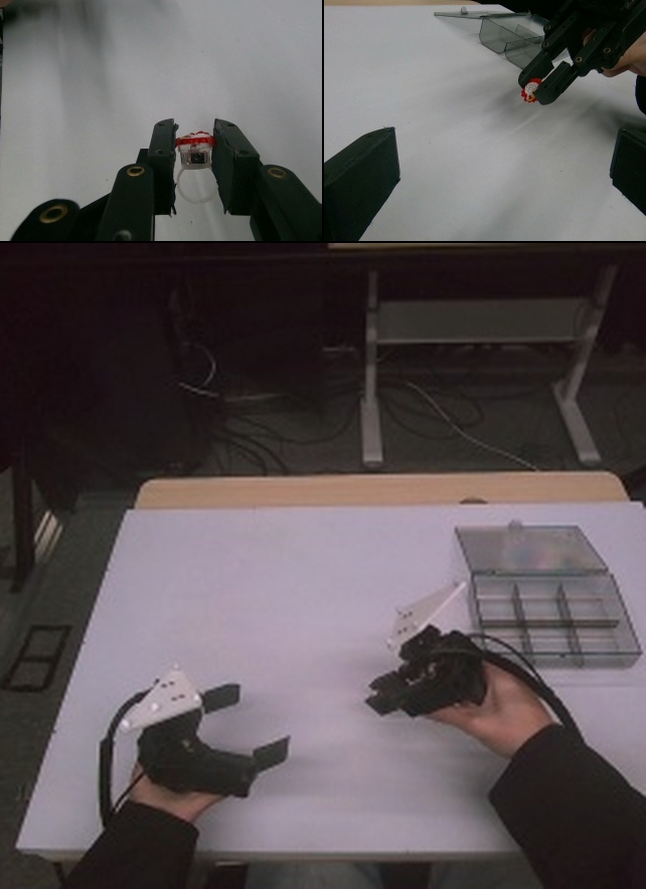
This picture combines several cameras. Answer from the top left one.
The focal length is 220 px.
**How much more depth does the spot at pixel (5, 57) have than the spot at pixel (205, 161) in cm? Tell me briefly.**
Around 14.1 centimetres, I think.

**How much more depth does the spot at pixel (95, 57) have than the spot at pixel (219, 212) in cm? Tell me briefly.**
Around 7.1 centimetres, I think.

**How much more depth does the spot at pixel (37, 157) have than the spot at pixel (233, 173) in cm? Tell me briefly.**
Around 10.8 centimetres, I think.

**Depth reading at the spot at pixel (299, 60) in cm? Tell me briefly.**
16.8 centimetres, roughly.

